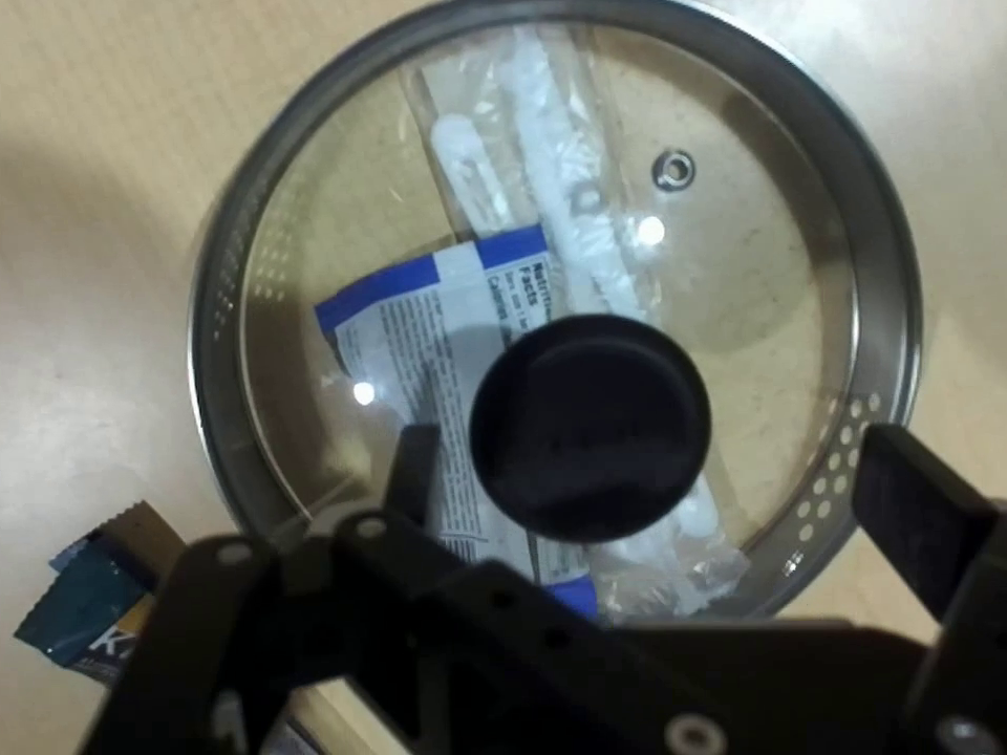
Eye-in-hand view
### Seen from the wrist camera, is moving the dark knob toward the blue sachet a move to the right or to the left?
left

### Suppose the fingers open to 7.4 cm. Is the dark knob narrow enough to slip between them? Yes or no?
yes

